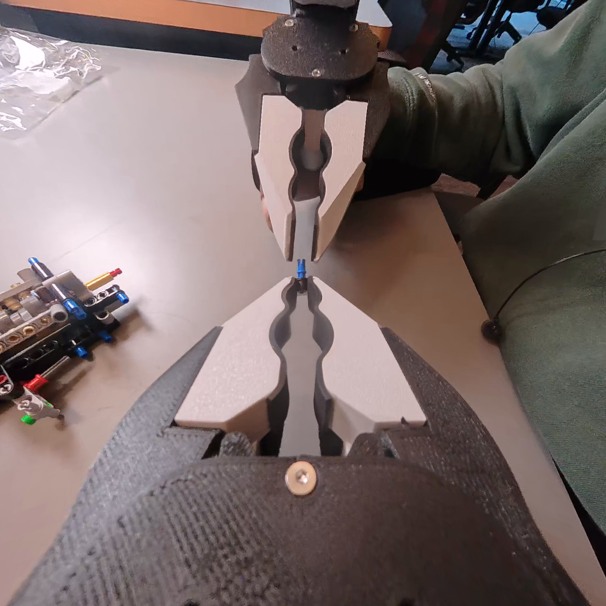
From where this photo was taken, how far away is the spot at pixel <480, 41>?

278.5 cm

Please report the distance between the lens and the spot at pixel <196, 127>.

34.5 cm

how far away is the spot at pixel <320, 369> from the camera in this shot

7.9 cm

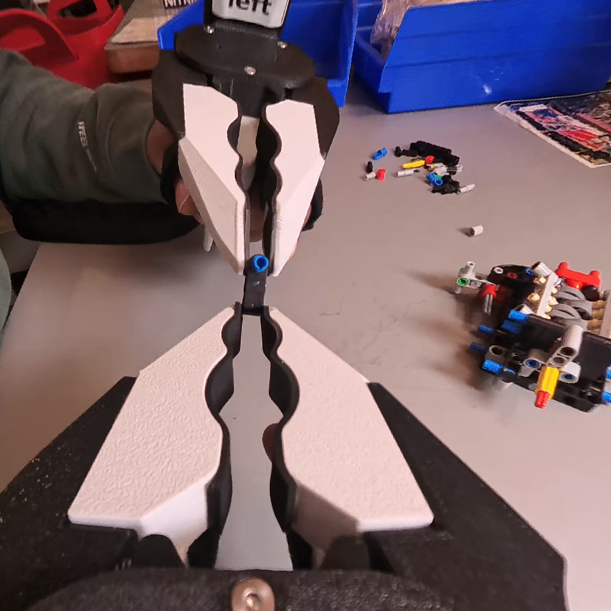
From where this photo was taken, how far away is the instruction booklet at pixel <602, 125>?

47.6 cm

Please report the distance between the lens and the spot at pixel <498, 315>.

25.8 cm

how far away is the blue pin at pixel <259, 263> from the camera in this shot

14.0 cm

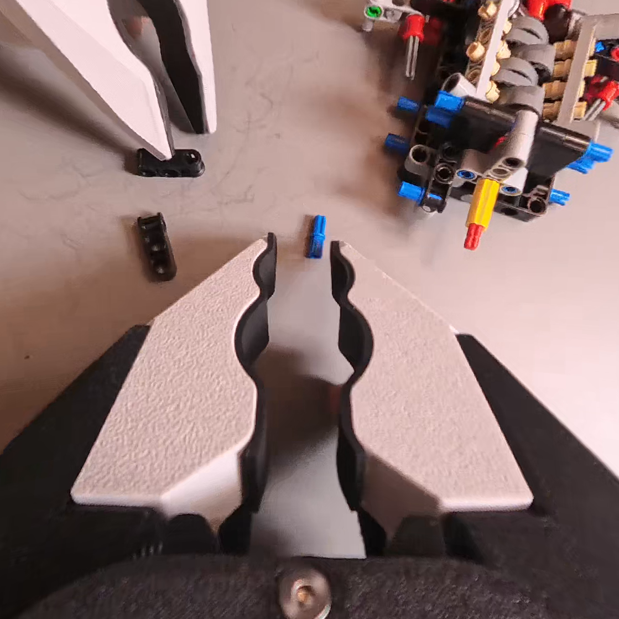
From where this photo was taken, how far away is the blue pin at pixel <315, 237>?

15.8 cm

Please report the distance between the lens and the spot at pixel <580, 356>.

16.5 cm

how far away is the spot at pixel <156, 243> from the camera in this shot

15.3 cm

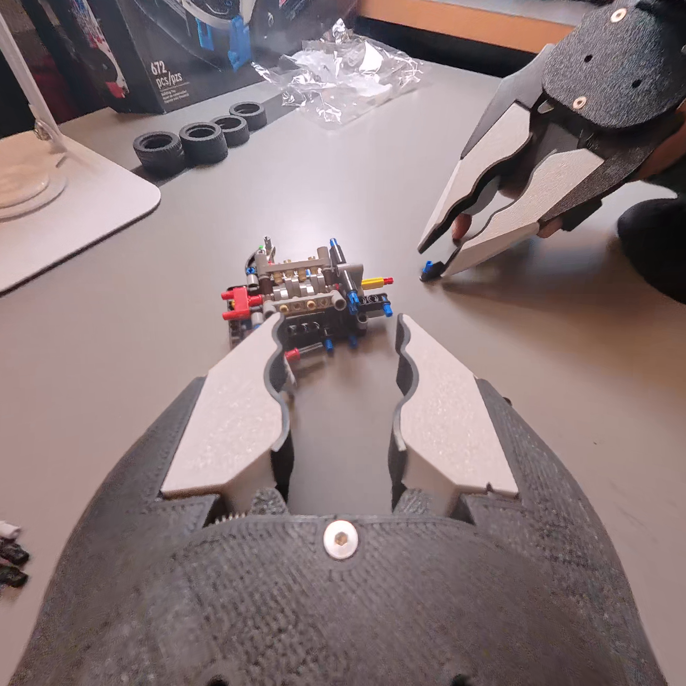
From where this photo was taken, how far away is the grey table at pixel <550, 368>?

18.8 cm

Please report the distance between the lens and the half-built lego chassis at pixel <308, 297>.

17.1 cm

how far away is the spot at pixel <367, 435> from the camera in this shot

16.2 cm

